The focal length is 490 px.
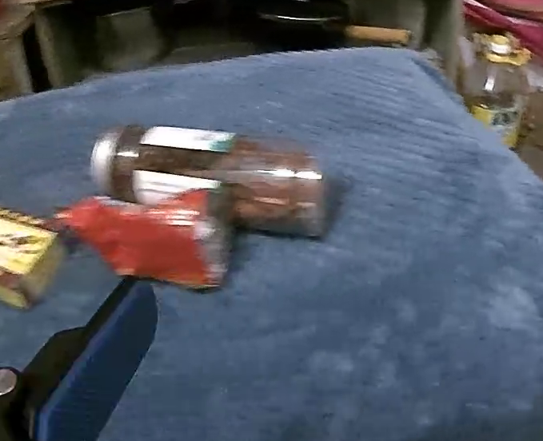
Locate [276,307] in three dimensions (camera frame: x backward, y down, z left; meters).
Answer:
(-0.266, 0.047, -0.002)

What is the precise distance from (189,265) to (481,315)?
0.157 meters

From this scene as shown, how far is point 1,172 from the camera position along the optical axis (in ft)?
1.208

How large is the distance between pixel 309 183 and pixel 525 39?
1.283 metres

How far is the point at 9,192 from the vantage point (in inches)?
13.91

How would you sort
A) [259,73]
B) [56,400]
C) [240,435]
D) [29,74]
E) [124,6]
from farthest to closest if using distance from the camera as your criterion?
[124,6], [29,74], [259,73], [240,435], [56,400]

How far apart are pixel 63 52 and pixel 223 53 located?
0.316 meters

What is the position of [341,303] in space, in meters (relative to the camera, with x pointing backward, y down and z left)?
(-0.264, 0.045, -0.036)

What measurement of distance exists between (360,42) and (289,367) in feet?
2.216

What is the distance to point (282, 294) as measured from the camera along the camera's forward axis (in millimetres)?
273

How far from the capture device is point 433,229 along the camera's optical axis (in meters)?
0.295

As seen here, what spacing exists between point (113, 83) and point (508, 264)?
15.23 inches

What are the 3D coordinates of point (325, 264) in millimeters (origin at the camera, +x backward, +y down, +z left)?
(-287, 25, -31)

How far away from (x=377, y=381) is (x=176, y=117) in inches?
11.19

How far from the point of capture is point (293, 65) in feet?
1.554

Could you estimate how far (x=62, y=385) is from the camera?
0.079 metres

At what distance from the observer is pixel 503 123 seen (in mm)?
1095

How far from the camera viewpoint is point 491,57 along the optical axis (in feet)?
3.408

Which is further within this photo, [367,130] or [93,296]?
[367,130]

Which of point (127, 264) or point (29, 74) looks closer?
point (127, 264)

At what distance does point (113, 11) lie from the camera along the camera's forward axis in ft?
2.739

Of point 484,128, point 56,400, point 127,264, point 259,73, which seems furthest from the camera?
point 259,73

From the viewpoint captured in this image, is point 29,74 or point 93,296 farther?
point 29,74
